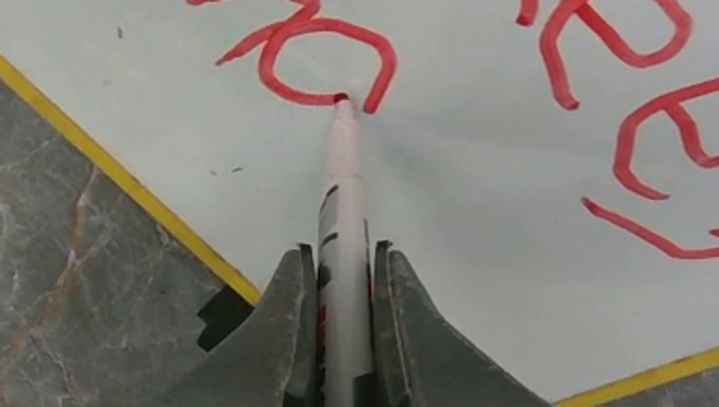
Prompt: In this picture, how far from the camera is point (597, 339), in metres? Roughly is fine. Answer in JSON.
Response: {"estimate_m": 0.22}

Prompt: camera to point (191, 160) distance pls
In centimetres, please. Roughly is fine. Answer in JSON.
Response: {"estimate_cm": 21}

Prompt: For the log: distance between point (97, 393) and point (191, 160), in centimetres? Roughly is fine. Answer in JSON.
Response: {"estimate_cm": 9}

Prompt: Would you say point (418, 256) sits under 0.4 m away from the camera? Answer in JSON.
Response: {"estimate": true}

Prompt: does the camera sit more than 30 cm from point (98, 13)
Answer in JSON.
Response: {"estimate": false}

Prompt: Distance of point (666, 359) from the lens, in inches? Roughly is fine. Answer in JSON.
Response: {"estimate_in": 9}

